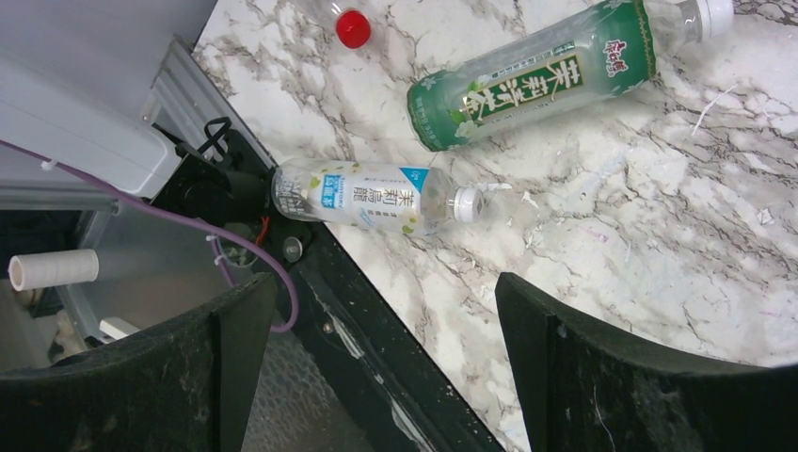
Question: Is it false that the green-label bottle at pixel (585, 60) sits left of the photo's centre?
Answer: yes

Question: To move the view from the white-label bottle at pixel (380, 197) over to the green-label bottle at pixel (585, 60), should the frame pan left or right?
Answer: right

